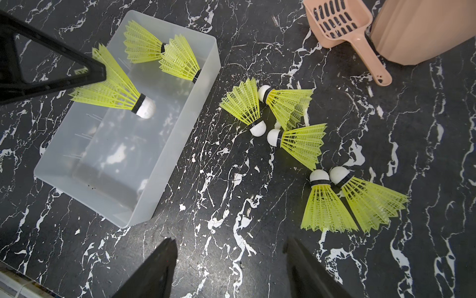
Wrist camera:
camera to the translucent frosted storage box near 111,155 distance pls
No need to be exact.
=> roughly 299 millimetres
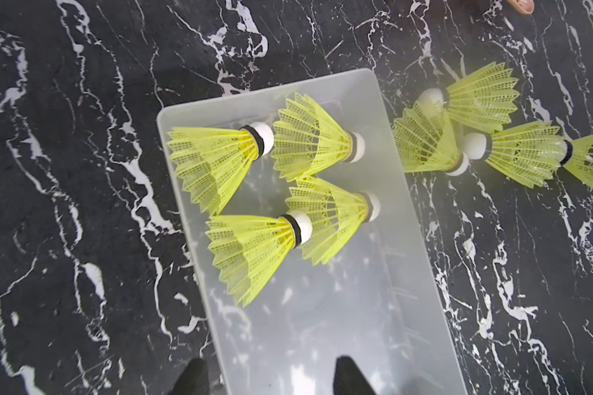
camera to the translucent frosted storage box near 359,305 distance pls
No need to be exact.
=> roughly 290 millimetres
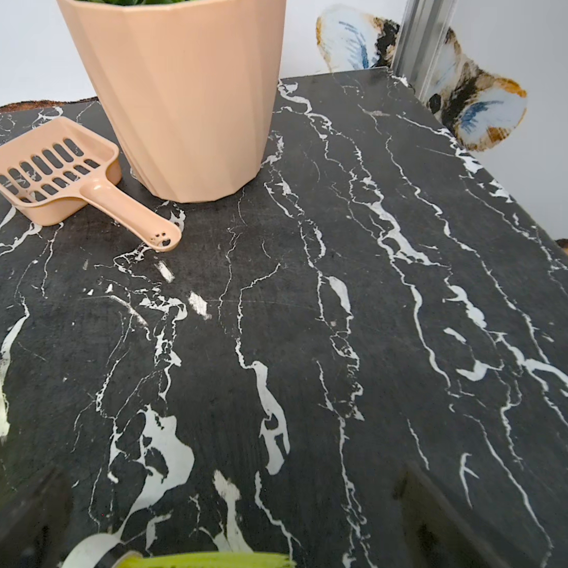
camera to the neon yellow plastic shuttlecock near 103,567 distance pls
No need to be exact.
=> roughly 120 millimetres
